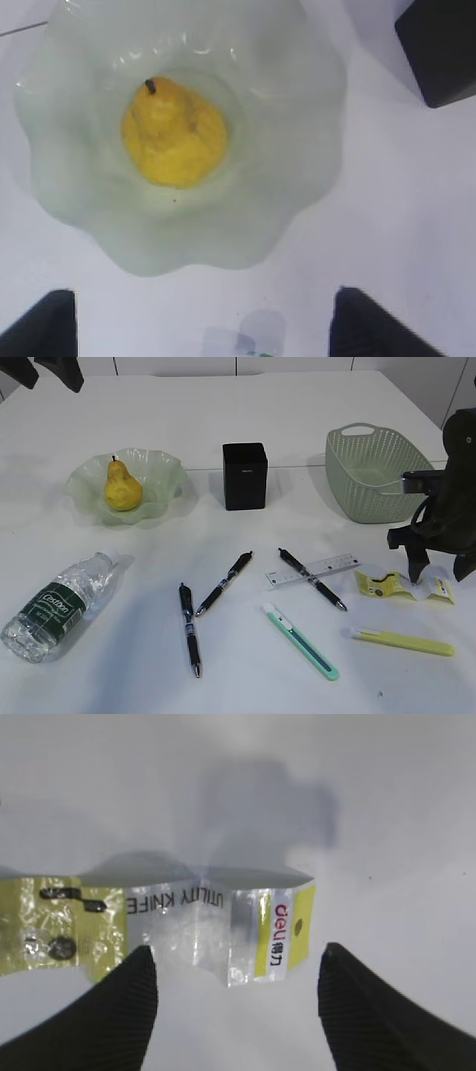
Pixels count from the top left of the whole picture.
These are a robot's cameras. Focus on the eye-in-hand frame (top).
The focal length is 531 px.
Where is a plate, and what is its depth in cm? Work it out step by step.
Position in the image: (280, 161)
Edges: (53, 13), (307, 204)
Span in pixels = √((307 - 53)² + (204 - 13)²) = 318 px
True span ≈ 20.8 cm
Distance = focal length · true span / span in pixels = 531 · 20.8 / 318 = 34.7 cm
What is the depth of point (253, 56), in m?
0.390
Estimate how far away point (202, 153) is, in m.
0.341
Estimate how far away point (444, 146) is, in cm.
39.9
